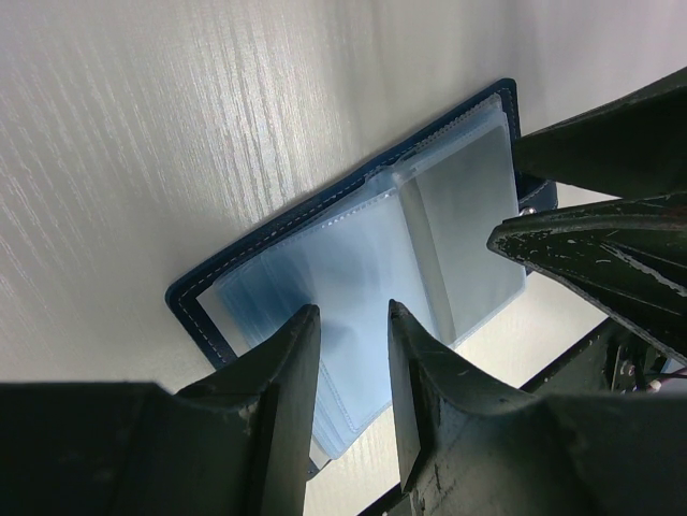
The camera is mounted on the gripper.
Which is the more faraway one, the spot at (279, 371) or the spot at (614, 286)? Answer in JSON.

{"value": "spot at (614, 286)"}

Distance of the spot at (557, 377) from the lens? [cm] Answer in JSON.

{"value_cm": 30.3}

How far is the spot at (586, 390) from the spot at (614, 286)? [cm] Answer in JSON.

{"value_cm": 24.2}

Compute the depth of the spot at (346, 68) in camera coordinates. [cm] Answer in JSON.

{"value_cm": 13.3}

